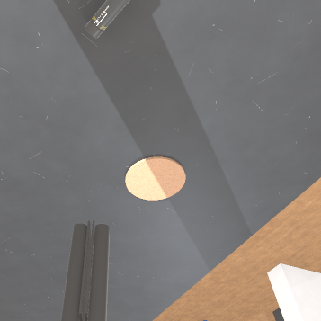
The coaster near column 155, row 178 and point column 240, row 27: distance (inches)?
9.9in

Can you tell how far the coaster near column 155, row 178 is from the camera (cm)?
54.4cm

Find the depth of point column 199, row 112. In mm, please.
470mm

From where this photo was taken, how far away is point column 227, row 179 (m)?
0.568m

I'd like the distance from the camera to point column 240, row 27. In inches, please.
15.6in

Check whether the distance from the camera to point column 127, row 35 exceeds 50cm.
no

